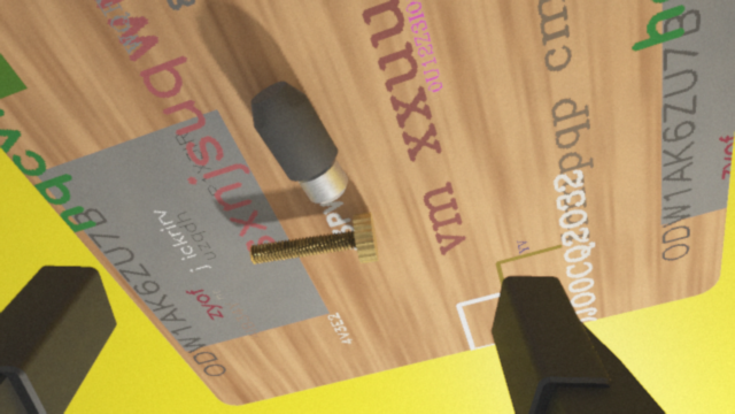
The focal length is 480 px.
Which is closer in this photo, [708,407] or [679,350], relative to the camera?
[679,350]

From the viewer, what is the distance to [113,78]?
0.159 meters

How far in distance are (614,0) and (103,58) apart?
0.163 meters

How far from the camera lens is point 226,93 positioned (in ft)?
0.535

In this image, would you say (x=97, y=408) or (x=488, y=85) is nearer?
(x=488, y=85)

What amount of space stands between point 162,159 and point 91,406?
16.6cm

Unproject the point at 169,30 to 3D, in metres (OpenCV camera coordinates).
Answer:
(-0.062, -0.055, 0.151)

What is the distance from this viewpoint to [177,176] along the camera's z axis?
0.592ft

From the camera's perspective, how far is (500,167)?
18.2 centimetres

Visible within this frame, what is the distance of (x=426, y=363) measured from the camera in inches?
9.72

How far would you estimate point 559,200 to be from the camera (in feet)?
0.629

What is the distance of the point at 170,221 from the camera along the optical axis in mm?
192

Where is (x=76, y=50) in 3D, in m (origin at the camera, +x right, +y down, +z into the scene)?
(-0.093, -0.050, 0.154)

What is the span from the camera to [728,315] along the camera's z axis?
23.3 centimetres

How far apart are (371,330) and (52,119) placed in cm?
15.6

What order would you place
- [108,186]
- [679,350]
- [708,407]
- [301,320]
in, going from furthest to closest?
[708,407] > [679,350] > [301,320] > [108,186]

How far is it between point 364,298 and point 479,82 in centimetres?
10.7

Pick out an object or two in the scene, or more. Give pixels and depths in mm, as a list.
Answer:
- bolt (323, 244): 186 mm
- plug (299, 140): 152 mm
